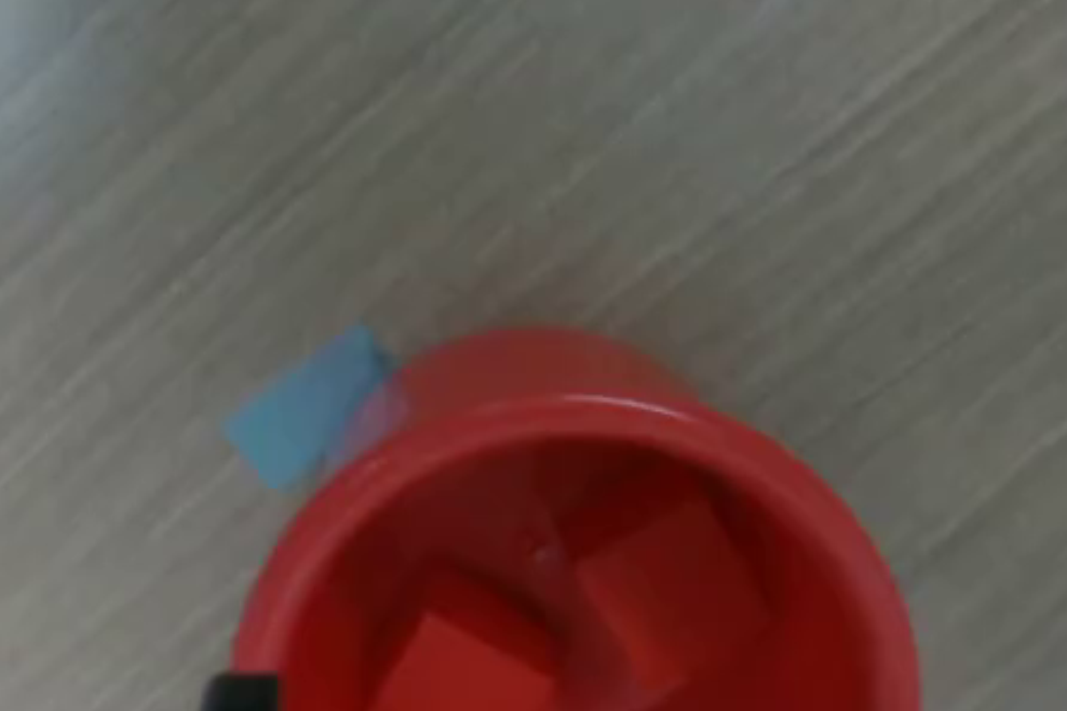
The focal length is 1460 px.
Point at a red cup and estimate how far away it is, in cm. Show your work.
Pixel: (517, 417)
Edge pixels: (276, 551), (876, 551)
Size in the image = 876 - 276 = 600 px
Actual size ≈ 8.1 cm
Depth = focal length · actual size / size in the image = 1460 · 8.1 / 600 = 19.7 cm
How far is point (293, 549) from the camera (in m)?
0.199
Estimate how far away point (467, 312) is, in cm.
26.9
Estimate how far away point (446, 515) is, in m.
0.269
